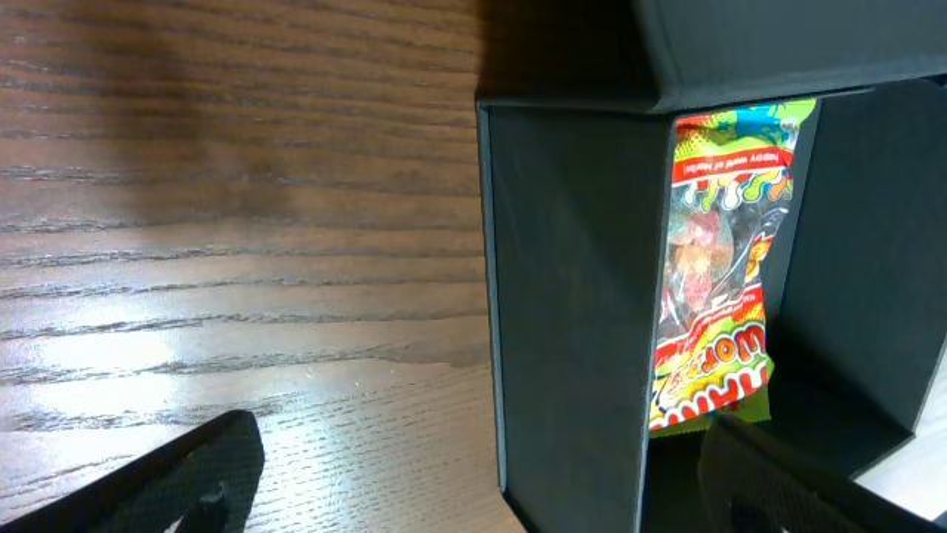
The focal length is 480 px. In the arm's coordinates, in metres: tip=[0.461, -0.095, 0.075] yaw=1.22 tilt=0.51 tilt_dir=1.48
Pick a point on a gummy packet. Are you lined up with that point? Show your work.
Gummy packet: pixel (731, 179)
Spot straight below the gripper: (358, 294)
Offset right in the image: about 0.147 m
Offset up in the image: about 0.034 m
Image right, in the arm's axes = (cos(yaw), sin(yaw)) = (cos(1.22), sin(1.22)) = (0.344, 0.939)
Image up, in the arm's axes = (-sin(yaw), cos(yaw)) = (-0.939, 0.344)
Move = offset right * image right + offset up * image up = 0.147 * (0.344, 0.939) + 0.034 * (-0.939, 0.344) = (0.019, 0.150) m
New position = tip + move = (0.461, -0.095) + (0.019, 0.150) = (0.480, 0.055) m
Distance to move = sqrt(0.019^2 + 0.150^2) = 0.151 m
Lined up (within 0.02 m)? 0.151 >= 0.02, so no
